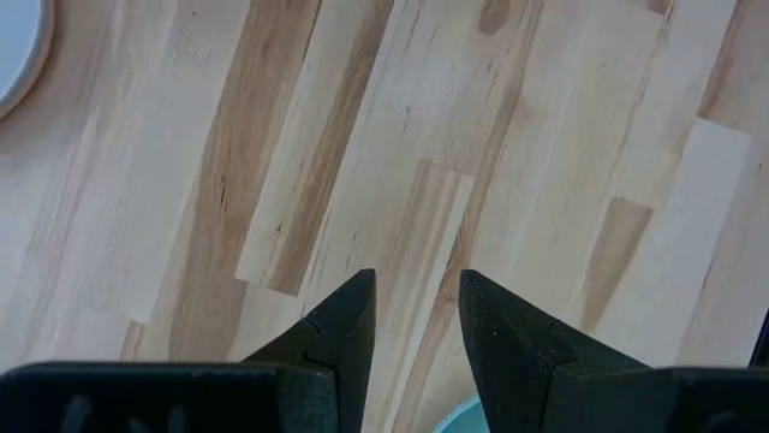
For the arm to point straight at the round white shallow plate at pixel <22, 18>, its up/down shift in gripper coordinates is 9 centimeters up.
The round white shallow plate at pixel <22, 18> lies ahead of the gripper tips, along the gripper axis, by 18 centimeters.
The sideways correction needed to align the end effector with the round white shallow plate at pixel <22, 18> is 24 centimeters to the left.
